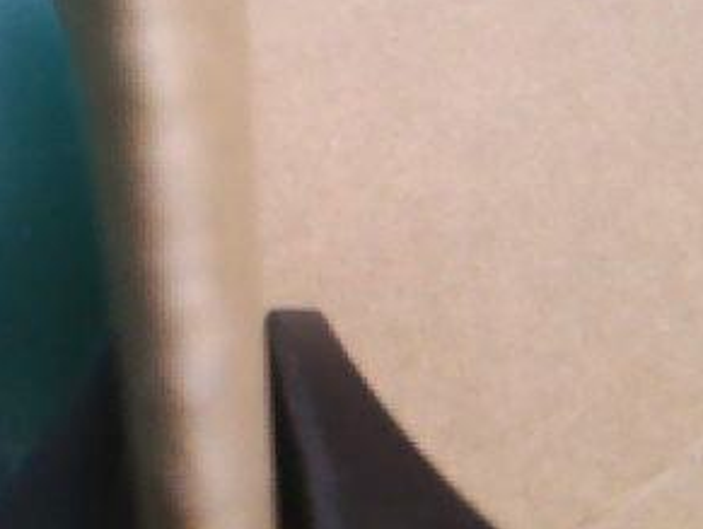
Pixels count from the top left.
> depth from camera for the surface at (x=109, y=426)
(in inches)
Its depth is about 3.7 in.
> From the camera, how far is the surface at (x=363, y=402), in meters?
The camera is 0.099 m from the surface at (x=363, y=402).
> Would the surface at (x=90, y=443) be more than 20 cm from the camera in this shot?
no
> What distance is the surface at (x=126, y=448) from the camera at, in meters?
Its depth is about 0.091 m.
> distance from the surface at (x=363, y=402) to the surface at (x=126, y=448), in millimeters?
About 20 mm, straight-line.
